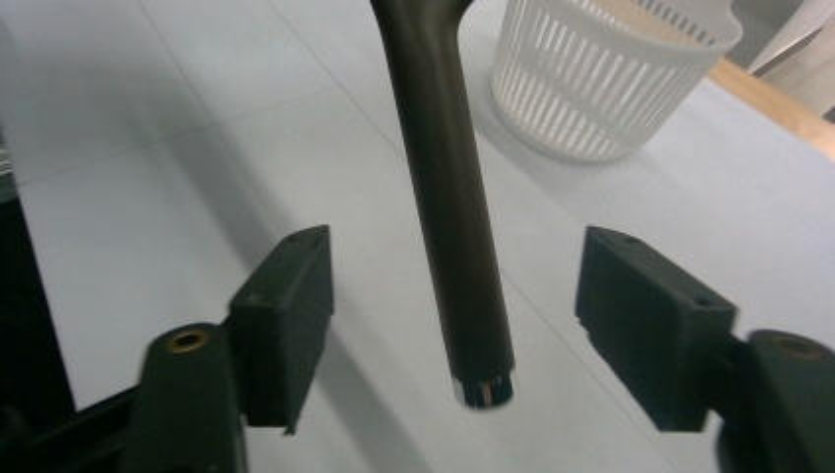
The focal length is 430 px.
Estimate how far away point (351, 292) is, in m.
0.221
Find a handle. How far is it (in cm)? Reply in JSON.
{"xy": [444, 178], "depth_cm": 10.4}
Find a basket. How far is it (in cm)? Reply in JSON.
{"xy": [601, 79], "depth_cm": 24.2}
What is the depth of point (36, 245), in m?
0.214
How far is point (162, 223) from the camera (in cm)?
23.0
